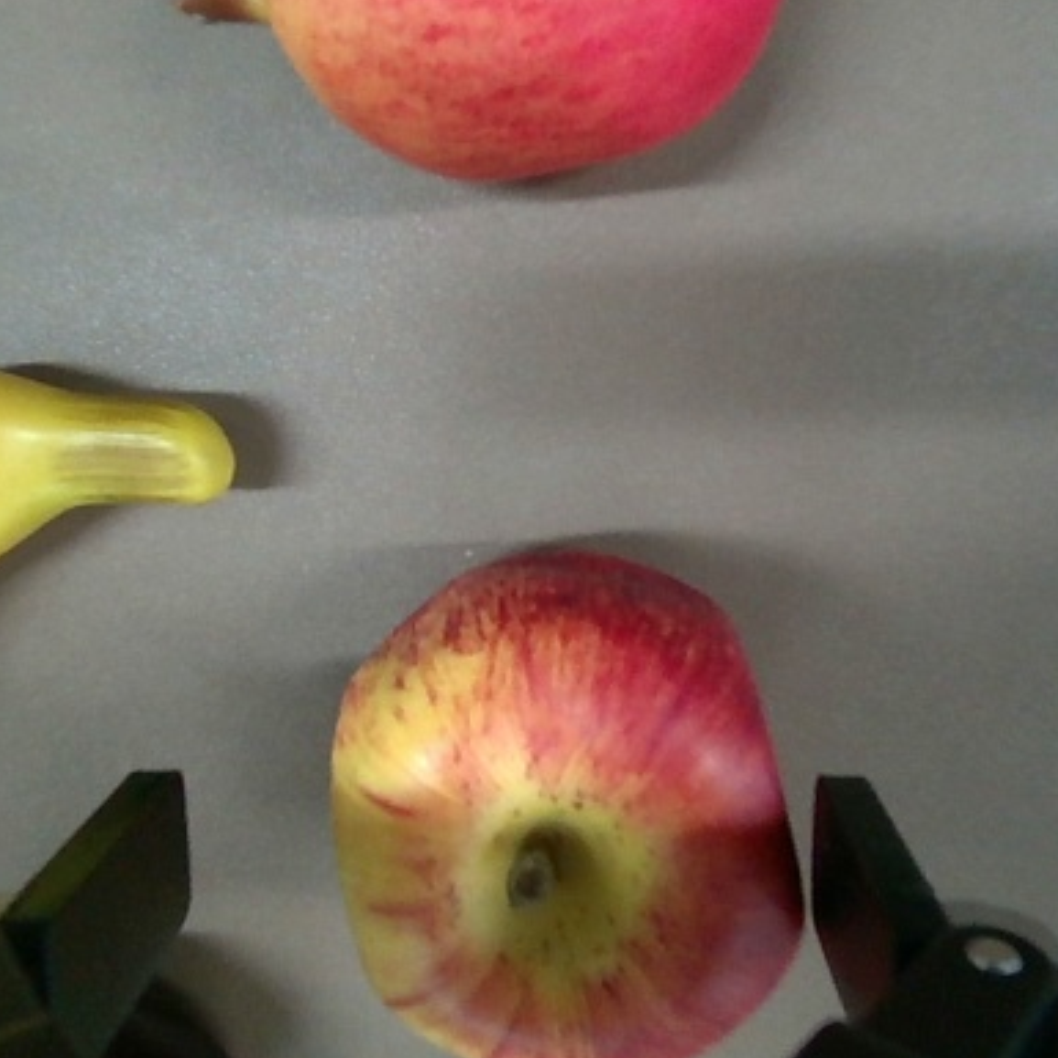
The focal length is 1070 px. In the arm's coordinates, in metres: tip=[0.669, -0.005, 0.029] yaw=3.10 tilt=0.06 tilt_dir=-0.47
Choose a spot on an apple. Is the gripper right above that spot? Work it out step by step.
Apple: at (564, 853)
Spot straight below the gripper: (499, 834)
Error right in the picture ~ 0.012 m
Error up in the picture ~ 0.009 m
Picture right, in the arm's axes = (cos(yaw), sin(yaw)) = (cos(3.10), sin(3.10)) = (-0.999, 0.042)
Picture up, in the arm's axes = (-sin(yaw), cos(yaw)) = (-0.042, -0.999)
Move = error right * picture right + error up * picture up = 0.012 * (-0.999, 0.042) + 0.009 * (-0.042, -0.999) = (-0.012, -0.008) m
Target = tip + move = (0.669, -0.005) + (-0.012, -0.008) = (0.657, -0.013) m
Distance to move = sqrt((-0.012)**2 + (-0.008)**2) = 0.014 m
Lined up (within 0.02 m)? 0.014 < 0.02, so yes
